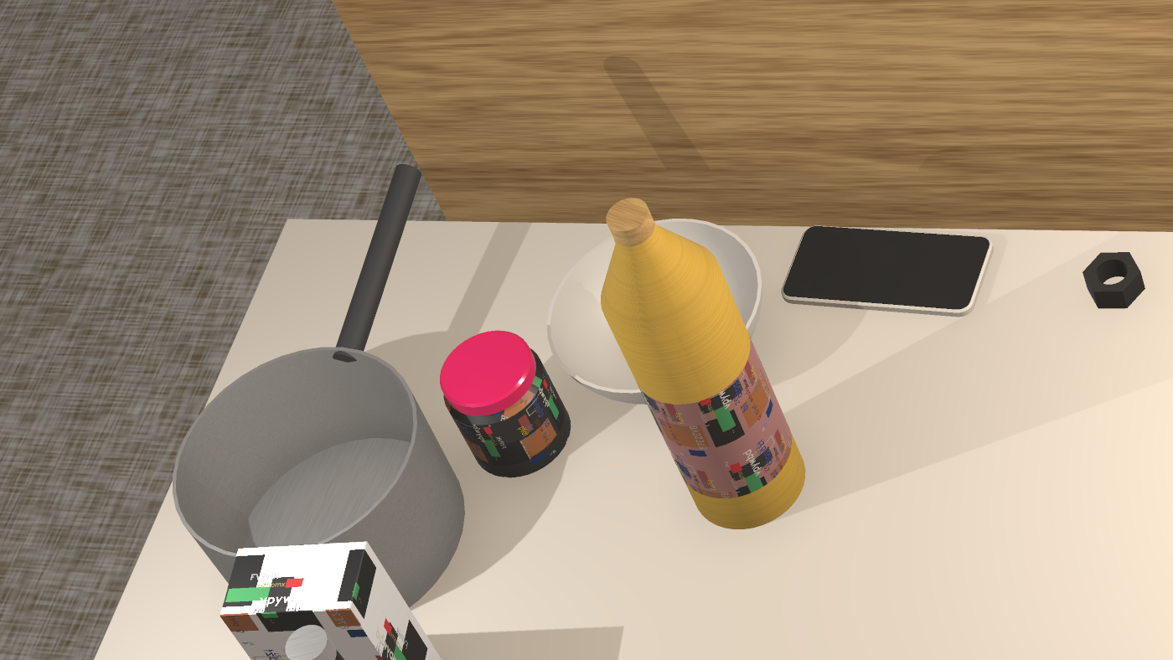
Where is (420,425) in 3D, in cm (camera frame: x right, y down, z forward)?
(-12.6, 7.2, 223.0)

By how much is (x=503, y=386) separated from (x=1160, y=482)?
0.49 meters

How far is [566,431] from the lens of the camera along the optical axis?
7.574 ft

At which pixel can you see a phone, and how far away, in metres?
(888, 270), 2.315 metres

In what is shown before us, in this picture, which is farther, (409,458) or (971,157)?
(971,157)

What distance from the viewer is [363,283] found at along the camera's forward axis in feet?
7.61

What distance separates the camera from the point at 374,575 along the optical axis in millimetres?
2100

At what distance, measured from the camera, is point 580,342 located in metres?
2.34

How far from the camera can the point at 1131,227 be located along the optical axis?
8.543 ft

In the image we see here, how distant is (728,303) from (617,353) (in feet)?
0.97

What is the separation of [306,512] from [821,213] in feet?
2.04

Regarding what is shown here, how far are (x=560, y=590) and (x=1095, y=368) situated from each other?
43.4cm

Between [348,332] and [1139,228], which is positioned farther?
[1139,228]

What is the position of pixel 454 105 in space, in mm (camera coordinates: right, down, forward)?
(-122, -209, 2738)

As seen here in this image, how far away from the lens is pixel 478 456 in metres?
2.30

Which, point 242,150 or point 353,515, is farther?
point 242,150

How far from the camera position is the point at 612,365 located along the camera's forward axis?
2343mm

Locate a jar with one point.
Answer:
(504, 404)

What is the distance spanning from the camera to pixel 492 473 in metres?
2.31
